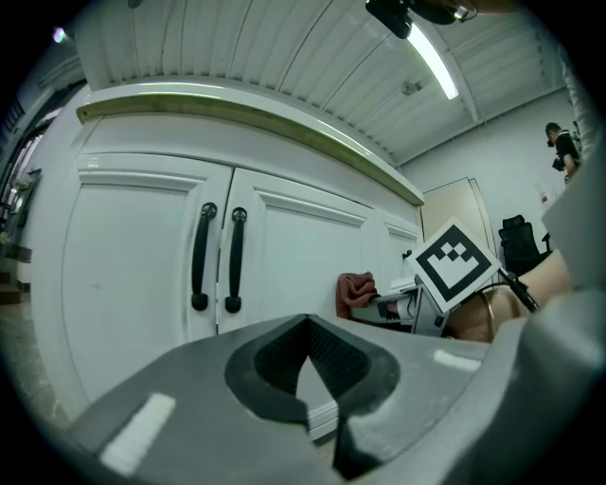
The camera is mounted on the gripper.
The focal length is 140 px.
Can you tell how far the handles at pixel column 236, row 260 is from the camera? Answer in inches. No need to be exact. Close to 5 inches.
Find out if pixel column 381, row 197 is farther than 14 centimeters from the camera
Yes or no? Yes.
